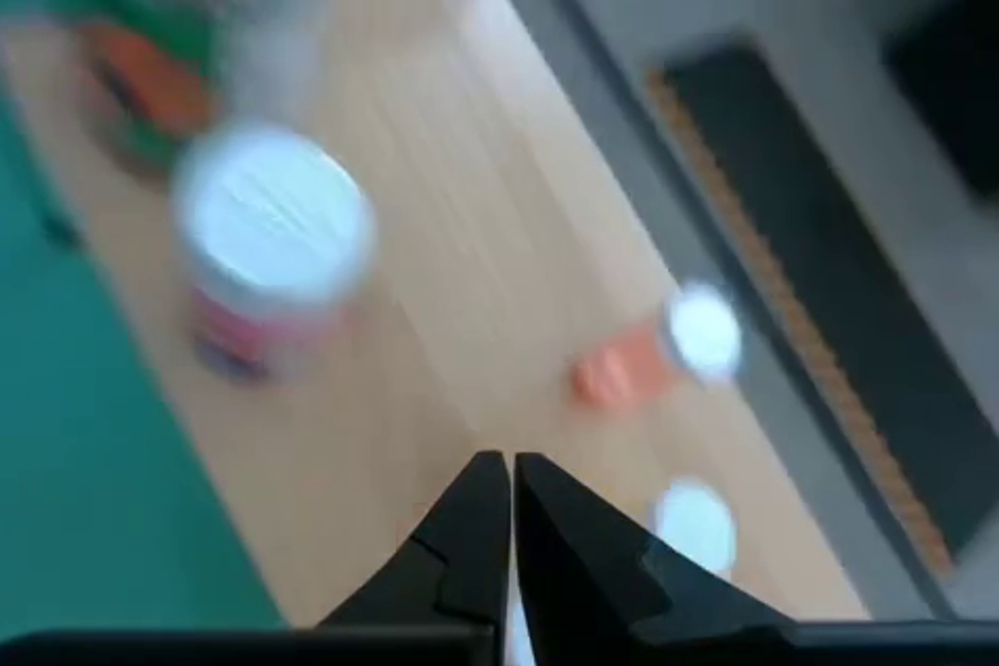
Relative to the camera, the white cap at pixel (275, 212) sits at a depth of 144 millimetres.
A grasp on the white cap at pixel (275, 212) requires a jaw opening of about 40 millimetres.
